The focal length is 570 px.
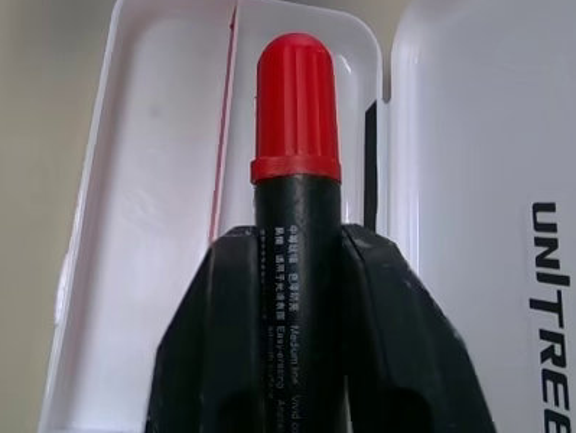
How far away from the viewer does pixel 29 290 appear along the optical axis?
0.151 meters

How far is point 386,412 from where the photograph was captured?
0.254 feet

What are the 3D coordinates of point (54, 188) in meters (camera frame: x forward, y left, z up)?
(0.161, 0.068, 0.008)

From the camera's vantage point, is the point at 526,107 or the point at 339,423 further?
the point at 526,107

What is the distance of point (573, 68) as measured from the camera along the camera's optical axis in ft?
0.423

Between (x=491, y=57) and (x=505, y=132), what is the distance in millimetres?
23

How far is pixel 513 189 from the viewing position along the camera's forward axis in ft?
0.453

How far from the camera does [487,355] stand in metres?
0.135

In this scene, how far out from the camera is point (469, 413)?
7.5cm

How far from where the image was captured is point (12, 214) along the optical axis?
156mm

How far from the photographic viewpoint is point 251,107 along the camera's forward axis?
0.582 feet

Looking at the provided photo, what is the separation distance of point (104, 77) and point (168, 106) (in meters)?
0.020

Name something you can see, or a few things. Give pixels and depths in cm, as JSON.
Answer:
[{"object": "red marker", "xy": [296, 113], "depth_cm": 11.1}]

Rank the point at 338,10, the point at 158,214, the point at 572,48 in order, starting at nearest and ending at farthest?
1. the point at 572,48
2. the point at 158,214
3. the point at 338,10

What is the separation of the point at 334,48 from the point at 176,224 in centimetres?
8.0

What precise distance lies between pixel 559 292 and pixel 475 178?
0.039m

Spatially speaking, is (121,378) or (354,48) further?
(354,48)

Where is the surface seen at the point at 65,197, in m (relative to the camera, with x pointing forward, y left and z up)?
(0.161, 0.065, 0.006)
